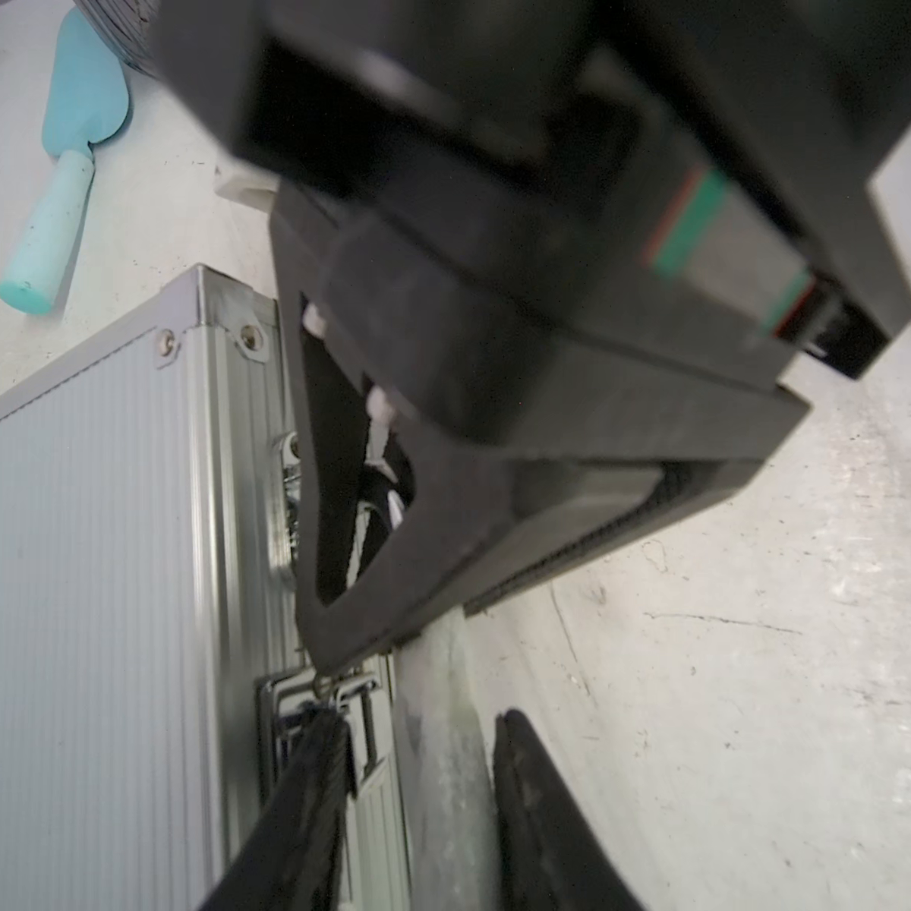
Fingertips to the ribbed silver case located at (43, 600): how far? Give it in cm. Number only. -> 11.4
